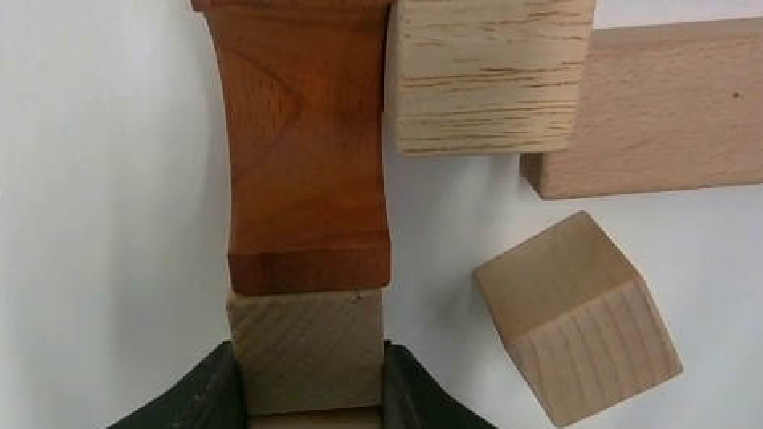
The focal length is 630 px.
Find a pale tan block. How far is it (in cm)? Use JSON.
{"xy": [579, 323], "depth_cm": 12.5}
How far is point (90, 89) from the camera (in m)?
0.125
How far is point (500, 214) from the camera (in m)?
0.143
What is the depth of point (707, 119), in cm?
11.9
